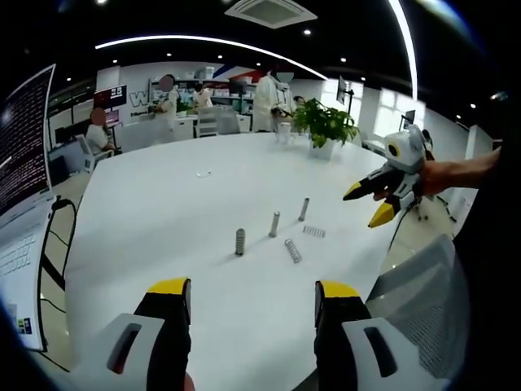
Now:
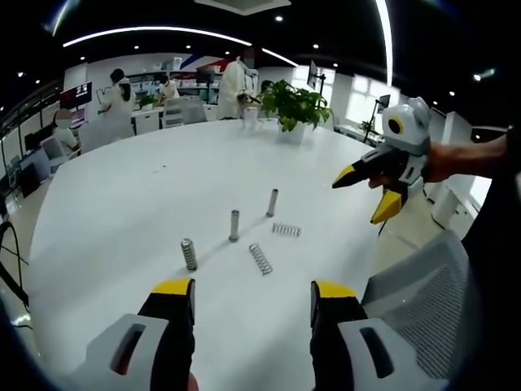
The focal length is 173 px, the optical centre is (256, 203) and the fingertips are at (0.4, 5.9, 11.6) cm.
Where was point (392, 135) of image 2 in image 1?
[392, 157]
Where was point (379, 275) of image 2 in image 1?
[386, 274]
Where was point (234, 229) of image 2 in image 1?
[274, 227]
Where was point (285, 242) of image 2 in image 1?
[313, 241]
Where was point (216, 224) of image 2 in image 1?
[258, 223]
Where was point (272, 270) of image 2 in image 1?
[302, 260]
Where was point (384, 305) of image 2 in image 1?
[392, 301]
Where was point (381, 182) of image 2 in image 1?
[384, 196]
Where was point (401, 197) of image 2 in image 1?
[393, 207]
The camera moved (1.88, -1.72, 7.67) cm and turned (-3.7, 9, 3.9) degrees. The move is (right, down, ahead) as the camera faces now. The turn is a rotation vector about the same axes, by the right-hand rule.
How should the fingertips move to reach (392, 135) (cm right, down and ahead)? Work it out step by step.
Same point in image 1: (392, 157)
Lens distortion: too large to triangulate
Depth ≈ 18.3 cm
Right of the camera ≈ 20.4 cm
Down from the camera ≈ -10.2 cm
Offset = (right, down, depth) − fingertips = (20.4, -10.2, 18.3) − (0.4, 5.9, 11.6) = (20.0, -16.1, 6.7) cm
Between the fingers? no
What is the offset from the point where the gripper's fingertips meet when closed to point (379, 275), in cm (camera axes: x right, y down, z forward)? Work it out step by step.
Same point in image 1: (386, 274)
Lens distortion: too large to triangulate
Depth ≈ 22.0 cm
Right of the camera ≈ 21.1 cm
Down from the camera ≈ 12.3 cm
Offset = (right, down, depth) − fingertips = (21.1, 12.3, 22.0) − (0.4, 5.9, 11.6) = (20.7, 6.4, 10.4) cm
Between the fingers? no
